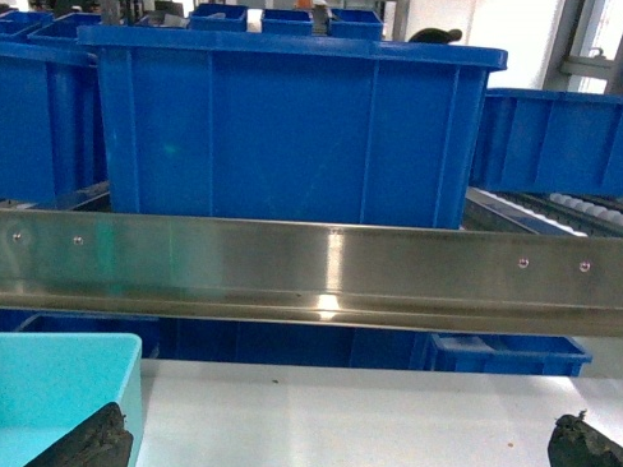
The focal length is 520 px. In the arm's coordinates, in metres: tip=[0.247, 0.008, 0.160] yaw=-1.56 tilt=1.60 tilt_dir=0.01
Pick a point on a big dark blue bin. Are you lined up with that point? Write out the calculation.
Big dark blue bin: pixel (282, 124)
Going straight down, the gripper lands: below the image
Gap right in the image ≈ -0.022 m
Gap up in the image ≈ 0.385 m
Image right, in the arm's axes = (cos(yaw), sin(yaw)) = (cos(-1.56), sin(-1.56)) = (0.011, -1.000)
Image up, in the arm's axes = (-sin(yaw), cos(yaw)) = (1.000, 0.011)
Move = gap right × image right + gap up × image up = -0.022 × (0.011, -1.000) + 0.385 × (1.000, 0.011) = (0.385, 0.026) m
New position = tip + move = (0.247, 0.008) + (0.385, 0.026) = (0.632, 0.034) m
Length of the move = √(0.385² + 0.026²) = 0.386 m
Lined up (within 0.02 m)? 0.386 ≥ 0.02, so no
